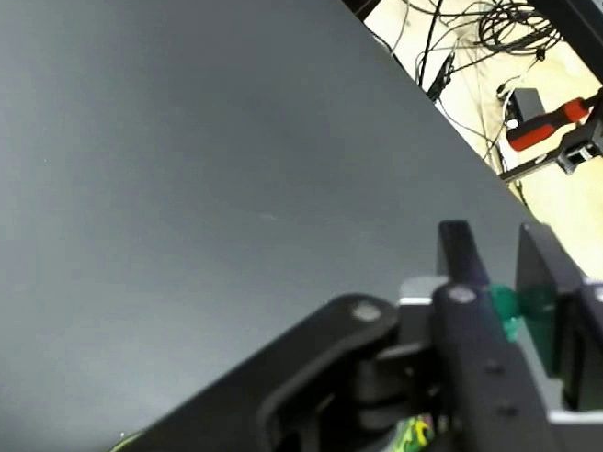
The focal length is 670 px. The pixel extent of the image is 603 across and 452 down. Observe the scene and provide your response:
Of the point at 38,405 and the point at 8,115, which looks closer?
the point at 38,405

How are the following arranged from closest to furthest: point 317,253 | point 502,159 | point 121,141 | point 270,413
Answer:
point 270,413 < point 121,141 < point 317,253 < point 502,159

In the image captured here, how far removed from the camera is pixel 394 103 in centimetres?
51.0

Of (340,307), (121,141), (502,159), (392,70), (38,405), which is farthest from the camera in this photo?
(502,159)

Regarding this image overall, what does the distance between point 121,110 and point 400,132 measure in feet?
0.676

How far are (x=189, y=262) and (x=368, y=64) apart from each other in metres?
0.216

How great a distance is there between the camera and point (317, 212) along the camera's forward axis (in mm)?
446

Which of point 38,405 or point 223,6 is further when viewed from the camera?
point 223,6

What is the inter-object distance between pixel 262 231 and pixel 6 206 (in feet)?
0.458

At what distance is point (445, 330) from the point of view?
0.374 ft

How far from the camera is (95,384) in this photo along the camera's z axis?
0.351 m

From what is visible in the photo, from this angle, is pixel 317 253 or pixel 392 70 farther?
pixel 392 70

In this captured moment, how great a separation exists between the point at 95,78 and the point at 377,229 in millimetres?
203

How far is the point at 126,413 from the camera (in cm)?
35.5

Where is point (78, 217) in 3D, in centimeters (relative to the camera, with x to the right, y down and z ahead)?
(-11.6, -0.5, 37.1)

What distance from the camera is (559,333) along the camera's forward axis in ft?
0.438

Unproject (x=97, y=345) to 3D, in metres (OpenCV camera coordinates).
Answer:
(-0.101, 0.060, 0.357)

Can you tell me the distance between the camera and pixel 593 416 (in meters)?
0.095

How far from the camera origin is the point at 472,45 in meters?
1.552

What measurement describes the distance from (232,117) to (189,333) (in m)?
0.140

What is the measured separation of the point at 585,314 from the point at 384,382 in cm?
3.8

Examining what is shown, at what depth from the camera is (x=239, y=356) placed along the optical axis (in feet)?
1.286

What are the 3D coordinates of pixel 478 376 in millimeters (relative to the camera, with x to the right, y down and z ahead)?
(25, 21, 95)
